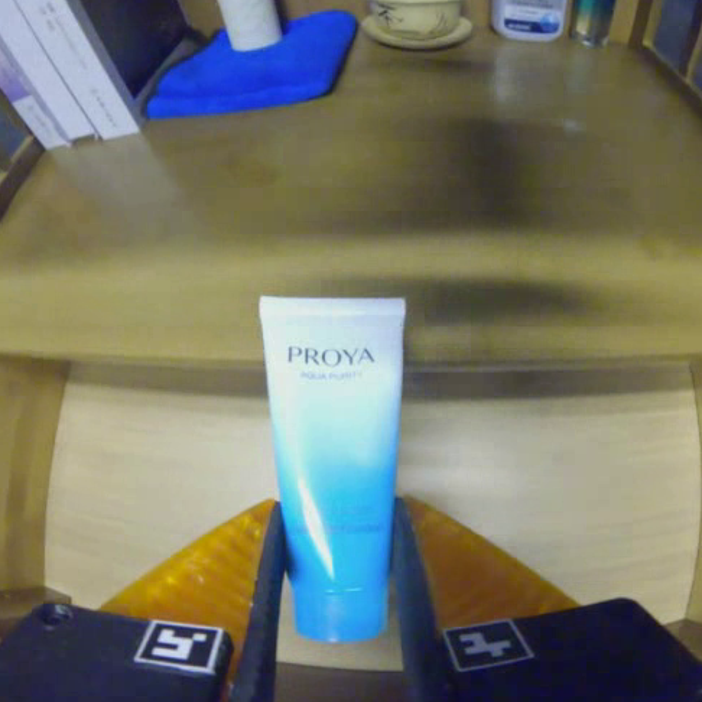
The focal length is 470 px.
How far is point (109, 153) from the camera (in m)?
0.278
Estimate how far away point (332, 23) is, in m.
0.313
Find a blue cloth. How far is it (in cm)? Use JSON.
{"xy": [226, 81], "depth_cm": 27.2}
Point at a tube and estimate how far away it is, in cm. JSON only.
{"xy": [328, 338], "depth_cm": 11.2}
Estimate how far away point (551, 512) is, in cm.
23.4
